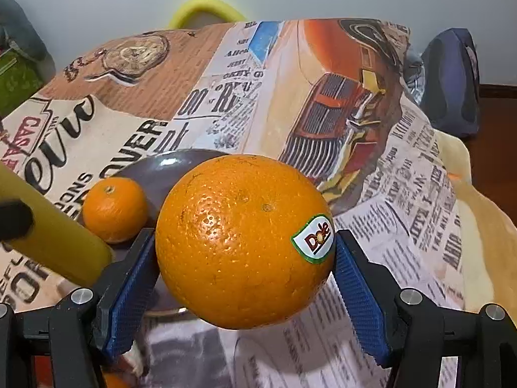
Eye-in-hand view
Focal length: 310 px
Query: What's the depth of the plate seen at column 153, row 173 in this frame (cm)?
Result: 32.4 cm
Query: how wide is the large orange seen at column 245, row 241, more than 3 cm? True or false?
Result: True
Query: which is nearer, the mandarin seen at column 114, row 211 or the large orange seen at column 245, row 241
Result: The large orange
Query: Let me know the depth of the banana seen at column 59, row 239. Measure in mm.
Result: 143 mm
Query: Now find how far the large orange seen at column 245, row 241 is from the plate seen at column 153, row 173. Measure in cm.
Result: 25.4 cm
